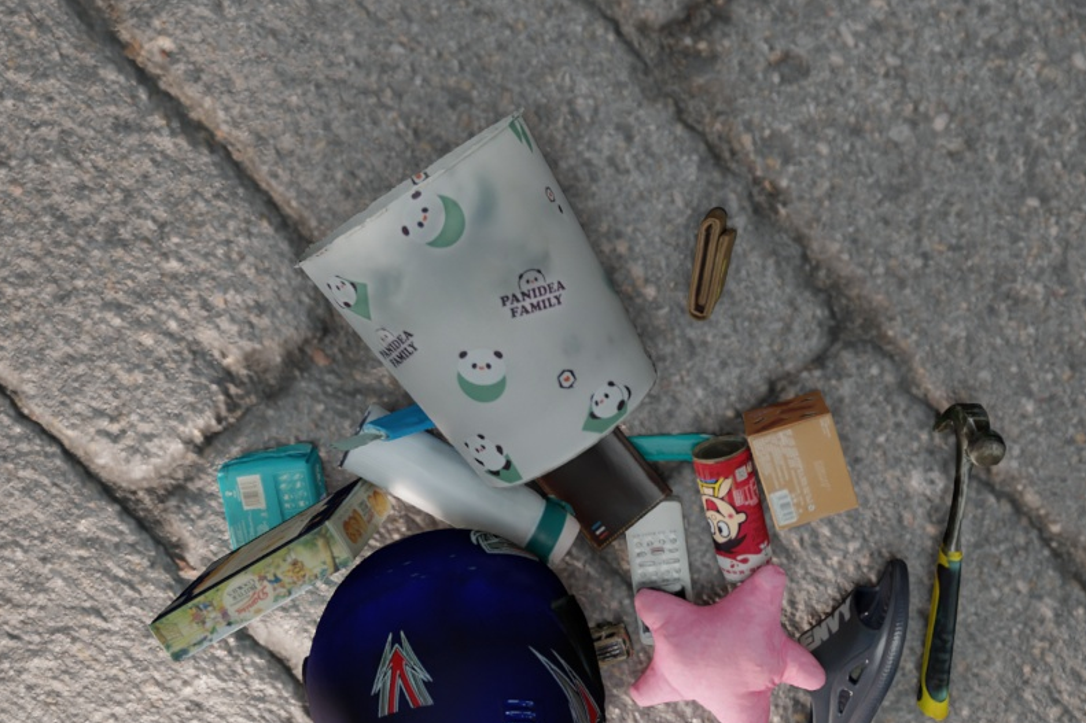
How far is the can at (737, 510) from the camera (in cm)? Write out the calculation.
Opposite edges: (713, 436), (748, 577)
Actual size parallel to the image plane ≈ 13.6 cm
Size in pixels = √((748 − 713)² + (577 − 436)²) = 145 px
Focal length ≈ 1260 px
Depth = focal length × actual size ÷ size in pixels = 1260 × 13.6 ÷ 145 = 118.2 cm
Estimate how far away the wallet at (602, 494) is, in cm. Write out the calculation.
Opposite edges: (581, 532), (656, 470)
Actual size parallel to the image plane ≈ 9.1 cm
Size in pixels = √((656 − 581)² + (532 − 470)²) = 97 px
Depth = focal length × actual size ÷ size in pixels = 1260 × 9.1 ÷ 97 = 118.2 cm
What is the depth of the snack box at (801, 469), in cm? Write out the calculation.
Opposite edges: (779, 401), (816, 520)
Actual size parallel to the image plane ≈ 11.4 cm
Size in pixels = √((816 − 779)² + (520 − 401)²) = 125 px
Depth = focal length × actual size ÷ size in pixels = 1260 × 11.4 ÷ 125 = 114.9 cm
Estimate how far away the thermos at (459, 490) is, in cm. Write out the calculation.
Opposite edges: (368, 443), (572, 545)
Actual size parallel to the image plane ≈ 21.1 cm
Size in pixels = √((572 − 368)² + (545 − 443)²) = 228 px
Depth = focal length × actual size ÷ size in pixels = 1260 × 21.1 ÷ 228 = 116.6 cm
